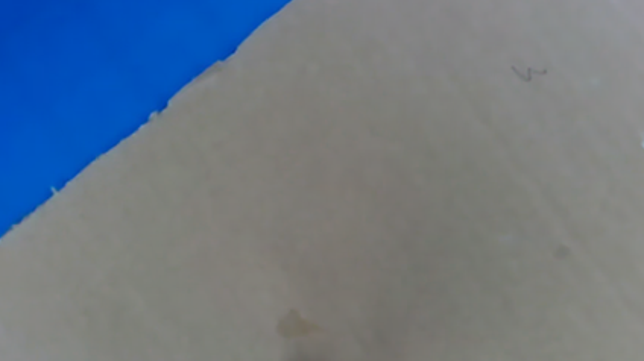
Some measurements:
i need the depth for the spot at (211,15)
No need to be exact. Answer in a sentence.
Answer:
Its depth is about 284 mm.
From the spot at (211,15), how far is the spot at (202,207)? No need to be exact. Tell me briefly.
Answer:
About 78 mm apart.
At what distance from the camera does the spot at (94,282) appear? No need to be exact. Tell me briefly.
Answer:
282 mm.
Tell me how far into the scene the spot at (202,207) sits, measured from the camera. No need to be exact. Tell me briefly.
Answer:
Approximately 280 mm.
